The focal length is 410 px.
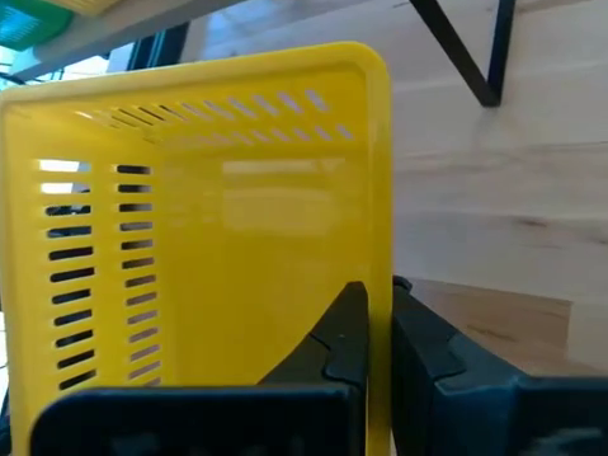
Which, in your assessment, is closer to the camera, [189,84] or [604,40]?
[189,84]

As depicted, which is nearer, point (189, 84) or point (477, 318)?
point (189, 84)

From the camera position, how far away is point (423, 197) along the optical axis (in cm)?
26.9

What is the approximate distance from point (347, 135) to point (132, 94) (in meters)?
0.064

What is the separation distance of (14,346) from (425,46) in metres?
0.298

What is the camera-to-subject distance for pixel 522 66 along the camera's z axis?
24.7cm

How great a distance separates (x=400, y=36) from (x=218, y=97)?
255 millimetres

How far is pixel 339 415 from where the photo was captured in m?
0.034

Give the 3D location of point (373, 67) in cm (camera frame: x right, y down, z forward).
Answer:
(1.4, -3.2, 8.2)

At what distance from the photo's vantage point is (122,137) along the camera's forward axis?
15.3cm

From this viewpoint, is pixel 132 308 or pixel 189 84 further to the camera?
pixel 132 308

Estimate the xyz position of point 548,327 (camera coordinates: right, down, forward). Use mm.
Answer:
(127, 51, 203)

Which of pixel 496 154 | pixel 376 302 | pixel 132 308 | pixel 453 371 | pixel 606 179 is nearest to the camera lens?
pixel 453 371

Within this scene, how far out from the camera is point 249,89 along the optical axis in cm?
10.4

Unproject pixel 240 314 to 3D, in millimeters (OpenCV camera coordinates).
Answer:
(-24, 33, 158)

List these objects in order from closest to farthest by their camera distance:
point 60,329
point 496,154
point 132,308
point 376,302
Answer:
1. point 376,302
2. point 60,329
3. point 132,308
4. point 496,154

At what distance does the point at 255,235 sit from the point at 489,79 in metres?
0.199

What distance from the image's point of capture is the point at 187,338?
16.7 centimetres

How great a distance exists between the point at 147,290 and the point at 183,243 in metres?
0.024

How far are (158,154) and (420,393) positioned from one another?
5.43 inches

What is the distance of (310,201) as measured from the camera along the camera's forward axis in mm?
147

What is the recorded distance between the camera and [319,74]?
9.1cm

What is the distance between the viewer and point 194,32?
0.533 m
